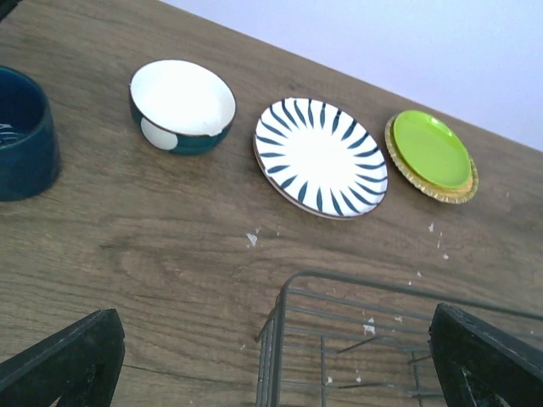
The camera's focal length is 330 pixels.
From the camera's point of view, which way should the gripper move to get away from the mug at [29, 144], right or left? right
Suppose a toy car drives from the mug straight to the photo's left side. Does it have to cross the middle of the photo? no
